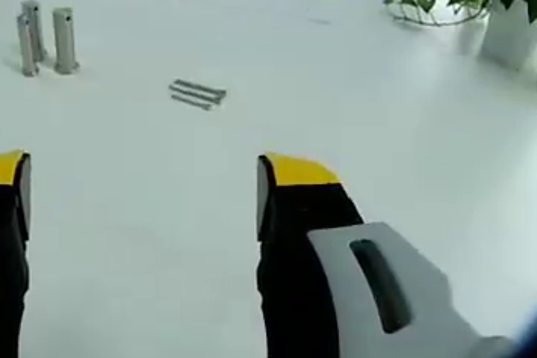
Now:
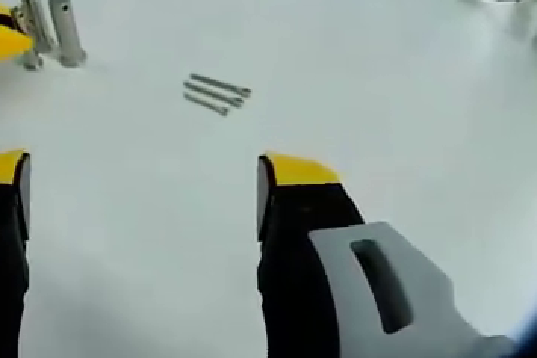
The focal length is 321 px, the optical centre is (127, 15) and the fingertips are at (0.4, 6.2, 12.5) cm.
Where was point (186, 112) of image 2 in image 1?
[172, 111]
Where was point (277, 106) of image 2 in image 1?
[250, 103]
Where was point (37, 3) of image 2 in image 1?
[37, 15]
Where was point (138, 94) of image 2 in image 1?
[130, 95]
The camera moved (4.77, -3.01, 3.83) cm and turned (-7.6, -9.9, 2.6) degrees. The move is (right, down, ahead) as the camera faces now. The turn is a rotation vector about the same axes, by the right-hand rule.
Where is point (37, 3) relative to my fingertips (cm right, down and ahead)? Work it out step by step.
Same point in image 1: (37, 15)
Lens distortion: small
Without the rotation = (37, 15) rotated by (7.6, 9.9, -2.6) degrees = (93, -24)
Parallax in x = 93 − 37 = 56 px
Pixels from centre = 93 − 127 = -34 px
Depth = (focal length × move right − pixels from centre × move ahead) / parallax = (321 × 4.77 − (-34) × 3.83) / 56 = (1531.17 − (-130.22)) / 56 = 1661.39 / 56 = 29.7 cm
Right of the camera ≈ -8.6 cm
Down from the camera ≈ -1.1 cm
From the fingertips = (right, down, depth) − fingertips = (-8.6, -1.1, 29.7) − (0.4, 6.2, 12.5) = (-9.0, -7.3, 17.2) cm
Would the fingertips close on that exact spot? no
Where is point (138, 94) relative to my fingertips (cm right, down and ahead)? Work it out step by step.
Same point in image 1: (130, 95)
Lens distortion: small
Without the rotation = (130, 95) rotated by (7.6, 9.9, -2.6) degrees = (188, 50)
Parallax in x = 188 − 138 = 50 px
Pixels from centre = 188 − 127 = 61 px
Depth = (focal length × move right − pixels from centre × move ahead) / parallax = (321 × 4.77 − 61 × 3.83) / 50 = (1531.17 − 233.63) / 50 = 1297.54 / 50 = 26.0 cm
Right of the camera = (x − centre x) × depth / focal length = (138 − 127) × 26.0 / 321 = 0.9 cm
Down from the camera = (y − centre y) × depth / focal length = (94 − 15) × 26.0 / 321 = 6.4 cm
From the fingertips = (right, down, depth) − fingertips = (0.9, 6.4, 26.0) − (0.4, 6.2, 12.5) = (0.5, 0.2, 13.5) cm
Would the fingertips close on that exact spot? no
